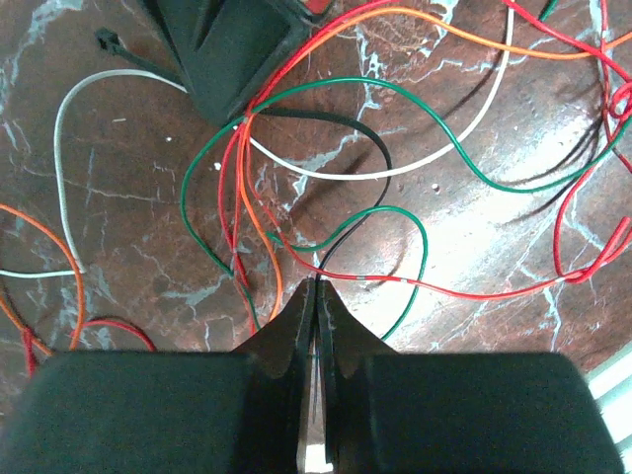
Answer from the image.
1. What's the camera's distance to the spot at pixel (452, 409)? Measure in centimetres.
3.1 centimeters
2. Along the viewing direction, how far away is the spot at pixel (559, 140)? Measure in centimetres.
16.4 centimeters
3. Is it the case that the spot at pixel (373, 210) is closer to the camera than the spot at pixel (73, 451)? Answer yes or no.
No
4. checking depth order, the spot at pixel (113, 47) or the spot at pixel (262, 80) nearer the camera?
The spot at pixel (262, 80)
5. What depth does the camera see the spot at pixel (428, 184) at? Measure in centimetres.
17.2 centimeters
